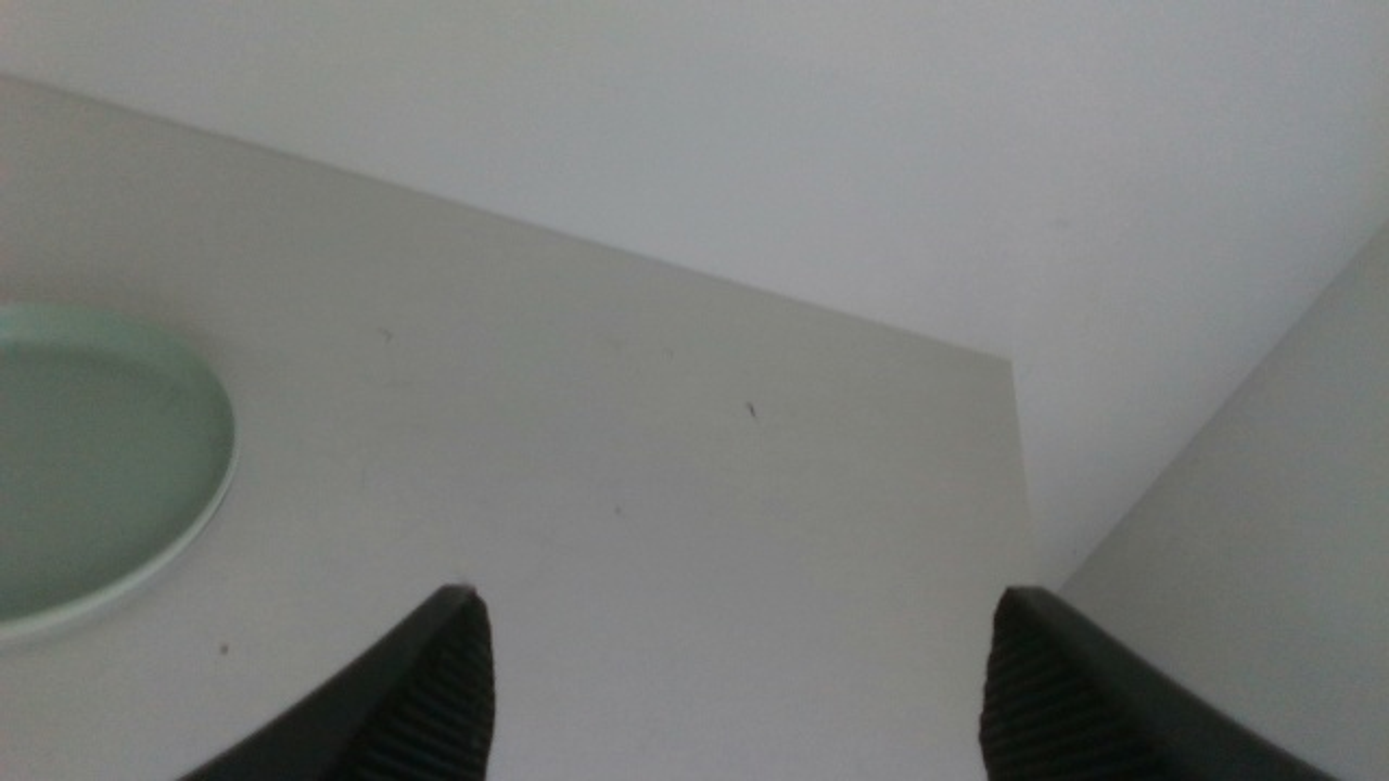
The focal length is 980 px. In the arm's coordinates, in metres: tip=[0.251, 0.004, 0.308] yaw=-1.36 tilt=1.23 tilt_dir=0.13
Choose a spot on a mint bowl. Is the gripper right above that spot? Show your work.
Mint bowl: at (90, 454)
Spot straight below the gripper: below the image
Gap right in the image ≈ -0.234 m
Gap up in the image ≈ 0.251 m
Image right, in the arm's axes = (cos(yaw), sin(yaw)) = (cos(-1.36), sin(-1.36)) = (0.209, -0.978)
Image up, in the arm's axes = (-sin(yaw), cos(yaw)) = (0.978, 0.209)
Move = gap right × image right + gap up × image up = -0.234 × (0.209, -0.978) + 0.251 × (0.978, 0.209) = (0.197, 0.281) m
New position = tip + move = (0.251, 0.004) + (0.197, 0.281) = (0.448, 0.285) m
Length of the move = √(0.197² + 0.281²) = 0.343 m
Lined up (within 0.02 m)? 0.343 ≥ 0.02, so no
